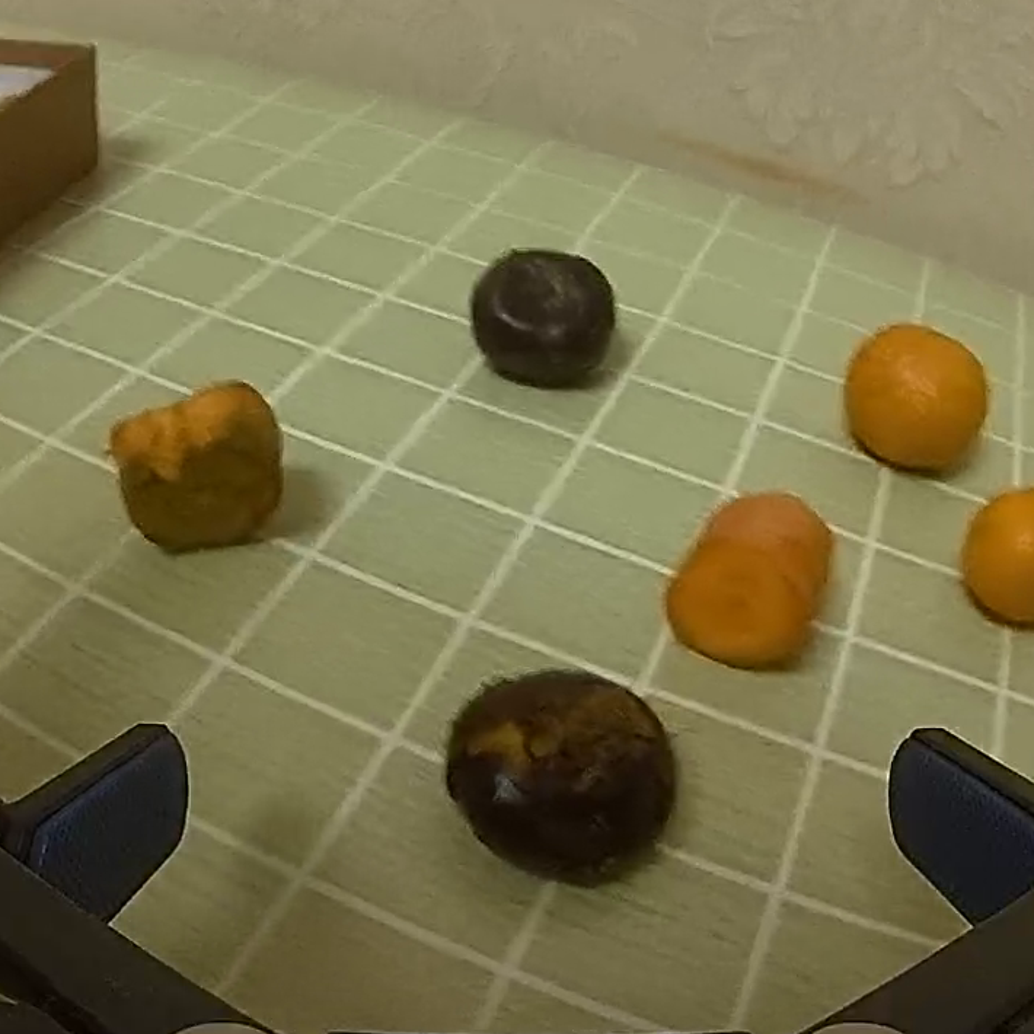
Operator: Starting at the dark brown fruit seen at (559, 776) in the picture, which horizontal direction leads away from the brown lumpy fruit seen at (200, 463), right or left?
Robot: right
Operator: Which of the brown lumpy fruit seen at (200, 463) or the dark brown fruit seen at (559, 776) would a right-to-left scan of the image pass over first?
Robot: the dark brown fruit
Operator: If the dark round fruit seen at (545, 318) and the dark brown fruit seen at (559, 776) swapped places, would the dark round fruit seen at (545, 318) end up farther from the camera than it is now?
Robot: no
